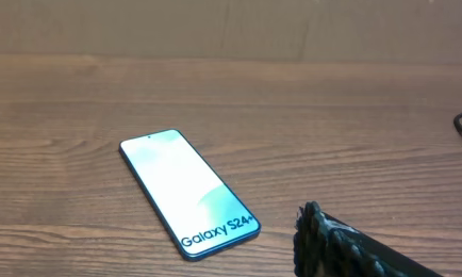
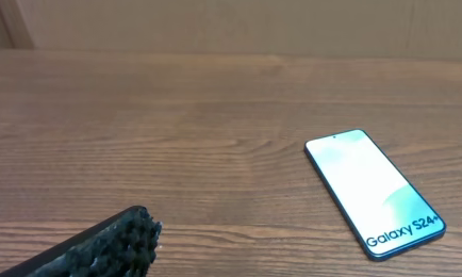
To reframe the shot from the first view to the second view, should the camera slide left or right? left
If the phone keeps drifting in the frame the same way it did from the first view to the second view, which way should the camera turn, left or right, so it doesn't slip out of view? right
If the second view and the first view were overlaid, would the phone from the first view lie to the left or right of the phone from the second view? left
